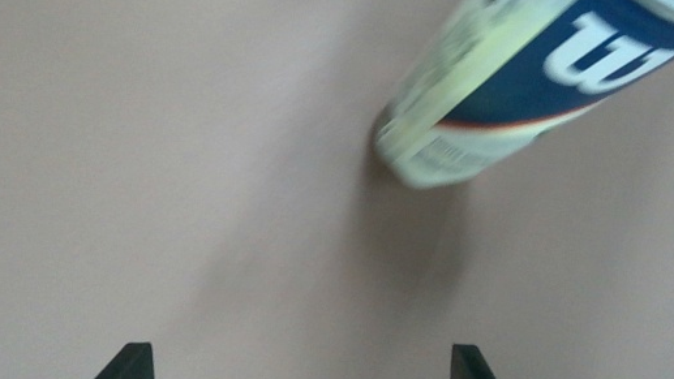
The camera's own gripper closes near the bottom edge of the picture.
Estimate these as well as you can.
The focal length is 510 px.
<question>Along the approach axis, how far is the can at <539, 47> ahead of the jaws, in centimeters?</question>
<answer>3.9</answer>
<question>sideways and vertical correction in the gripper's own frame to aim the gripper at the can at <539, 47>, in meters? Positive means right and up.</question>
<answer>0.089, 0.111</answer>
